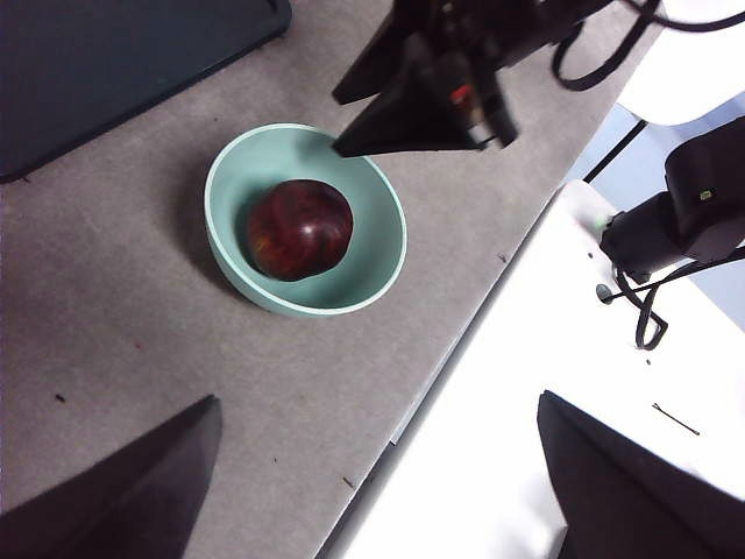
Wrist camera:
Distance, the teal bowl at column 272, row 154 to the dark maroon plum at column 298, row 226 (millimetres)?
63
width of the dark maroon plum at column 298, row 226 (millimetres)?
61
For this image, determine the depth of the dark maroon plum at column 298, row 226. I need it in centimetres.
28.9
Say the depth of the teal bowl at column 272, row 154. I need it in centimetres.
32.4
